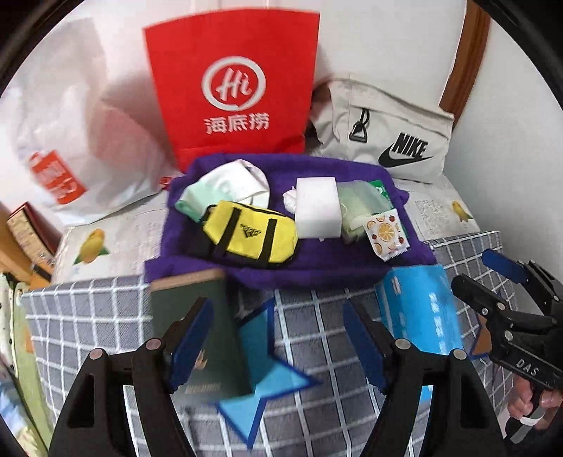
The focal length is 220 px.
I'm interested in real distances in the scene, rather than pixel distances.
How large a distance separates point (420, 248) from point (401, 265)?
40 mm

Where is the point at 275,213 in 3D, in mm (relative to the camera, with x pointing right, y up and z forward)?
(-3, 39, 274)

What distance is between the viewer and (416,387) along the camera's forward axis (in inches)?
1.86

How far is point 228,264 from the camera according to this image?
0.765 ft

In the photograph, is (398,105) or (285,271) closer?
(285,271)

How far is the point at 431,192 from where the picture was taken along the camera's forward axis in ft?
1.258

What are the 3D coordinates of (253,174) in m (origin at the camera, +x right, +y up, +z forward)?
(-0.033, 0.094, 0.281)

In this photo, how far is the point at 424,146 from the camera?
0.322 metres

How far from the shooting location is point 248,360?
208 millimetres

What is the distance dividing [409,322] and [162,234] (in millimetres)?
296

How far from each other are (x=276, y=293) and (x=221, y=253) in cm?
7.8

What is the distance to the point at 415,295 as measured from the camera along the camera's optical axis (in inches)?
7.72

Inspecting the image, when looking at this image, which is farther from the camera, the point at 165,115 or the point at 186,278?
the point at 165,115

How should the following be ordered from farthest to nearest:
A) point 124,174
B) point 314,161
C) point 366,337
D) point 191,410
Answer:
point 314,161 → point 124,174 → point 191,410 → point 366,337

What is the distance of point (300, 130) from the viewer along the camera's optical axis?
1.038 feet

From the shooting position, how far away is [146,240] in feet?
0.906

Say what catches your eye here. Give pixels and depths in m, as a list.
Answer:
- dark green booklet (220, 334): 0.166 m
- red paper bag (239, 88): 0.237 m
- fruit-print sachet (387, 236): 0.268 m
- white foam block (317, 207): 0.236 m
- beige Nike bag (387, 141): 0.316 m
- purple towel (317, 271): 0.228 m

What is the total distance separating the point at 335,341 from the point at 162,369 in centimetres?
20.6
